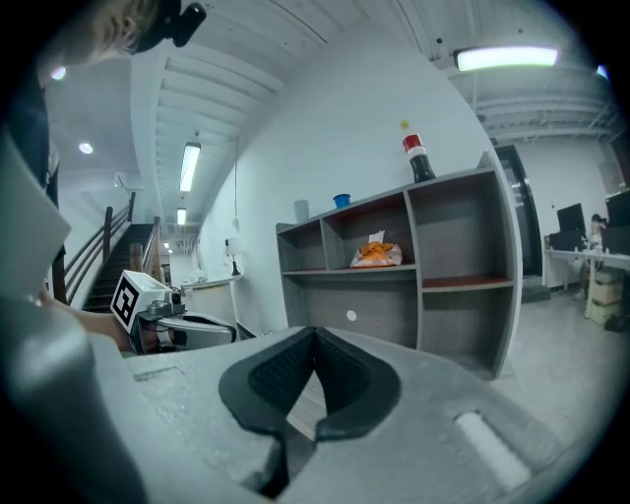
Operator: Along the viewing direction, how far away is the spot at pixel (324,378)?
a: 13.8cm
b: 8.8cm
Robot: b
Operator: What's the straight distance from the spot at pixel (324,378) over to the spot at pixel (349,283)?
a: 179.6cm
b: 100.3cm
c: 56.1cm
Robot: c
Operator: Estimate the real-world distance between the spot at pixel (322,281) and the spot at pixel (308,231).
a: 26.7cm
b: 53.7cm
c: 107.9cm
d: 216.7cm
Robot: a
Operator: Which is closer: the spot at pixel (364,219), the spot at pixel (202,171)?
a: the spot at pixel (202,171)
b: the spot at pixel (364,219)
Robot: b
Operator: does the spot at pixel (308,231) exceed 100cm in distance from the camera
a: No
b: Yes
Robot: a
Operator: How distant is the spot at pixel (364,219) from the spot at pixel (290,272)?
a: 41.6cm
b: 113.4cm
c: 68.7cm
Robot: a
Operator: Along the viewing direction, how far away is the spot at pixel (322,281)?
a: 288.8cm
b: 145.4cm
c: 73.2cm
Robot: c
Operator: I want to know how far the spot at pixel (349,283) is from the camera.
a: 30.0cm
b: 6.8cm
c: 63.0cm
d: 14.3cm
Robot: c
